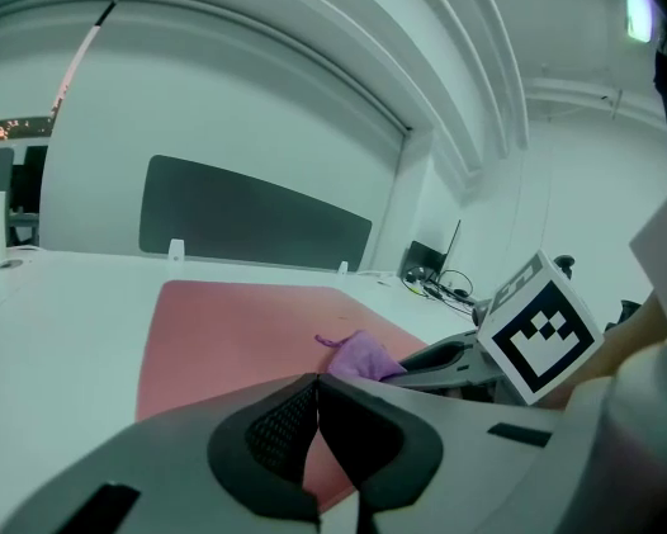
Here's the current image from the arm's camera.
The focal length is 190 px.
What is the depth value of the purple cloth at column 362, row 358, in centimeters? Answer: Maybe 20.2 centimeters.
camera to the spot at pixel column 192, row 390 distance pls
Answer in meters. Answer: Somewhere near 0.122 meters.
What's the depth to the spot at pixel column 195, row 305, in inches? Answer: 9.8 inches or so.
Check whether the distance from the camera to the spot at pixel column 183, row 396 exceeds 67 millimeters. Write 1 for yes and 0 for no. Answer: 1
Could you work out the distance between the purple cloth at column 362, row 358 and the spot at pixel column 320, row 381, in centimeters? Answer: Around 12.2 centimeters, point to point.
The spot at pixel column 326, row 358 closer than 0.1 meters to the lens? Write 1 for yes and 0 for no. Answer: 0
